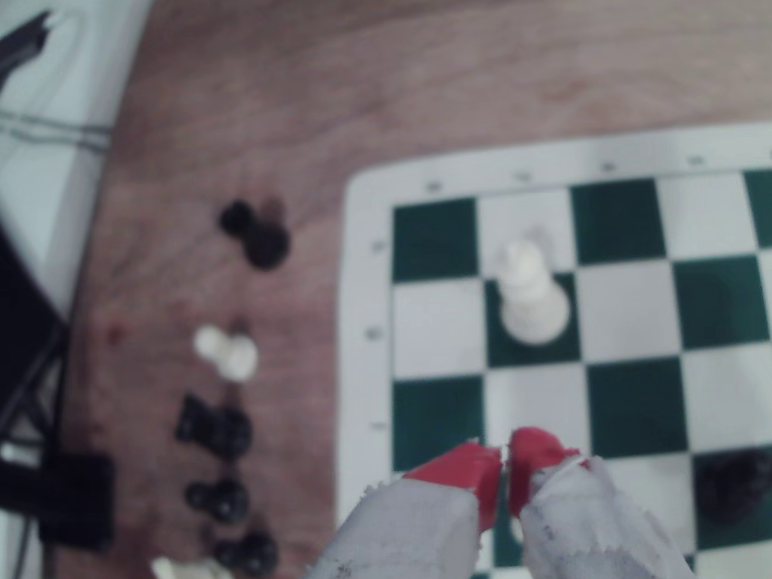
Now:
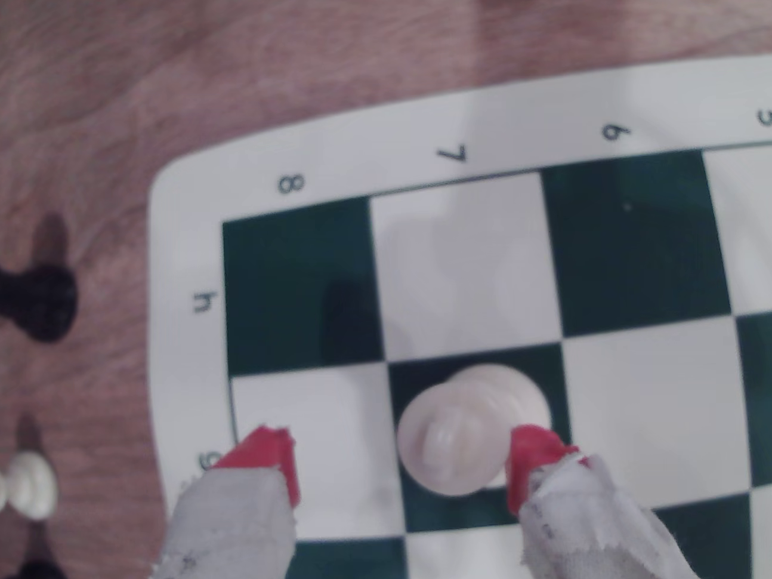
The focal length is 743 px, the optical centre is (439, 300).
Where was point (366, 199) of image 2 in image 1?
[475, 199]
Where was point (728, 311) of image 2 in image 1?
[665, 258]
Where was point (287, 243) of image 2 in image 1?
[429, 219]
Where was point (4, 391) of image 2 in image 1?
[223, 301]
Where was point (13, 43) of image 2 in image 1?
[236, 92]
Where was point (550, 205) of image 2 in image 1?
[572, 203]
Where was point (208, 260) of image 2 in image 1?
[383, 225]
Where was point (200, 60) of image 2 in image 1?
[379, 119]
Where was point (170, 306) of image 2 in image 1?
[355, 250]
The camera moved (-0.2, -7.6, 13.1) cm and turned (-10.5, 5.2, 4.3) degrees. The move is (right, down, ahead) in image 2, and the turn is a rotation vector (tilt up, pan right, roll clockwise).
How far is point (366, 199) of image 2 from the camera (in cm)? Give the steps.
In image 1: (475, 199)
Lens distortion: small
Without the rotation = (475, 199) rotated by (10.5, -5.2, -4.3) degrees = (394, 55)
Disparity in y = 55 − 199 = -144 px
Pixels from centre = 55 − 300 = -245 px
Depth = (focal length × move down − pixels from centre × move ahead) / disparity = (743 × (-7.6) − (-245) × 13.1) / (-144) = (-5646.8 − (-3209.5)) / (-144) = -2437.3 / (-144) = 16.9 cm
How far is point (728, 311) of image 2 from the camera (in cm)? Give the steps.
In image 1: (665, 258)
Lens distortion: too large to triangulate
Depth by eye ≈ 14.8 cm
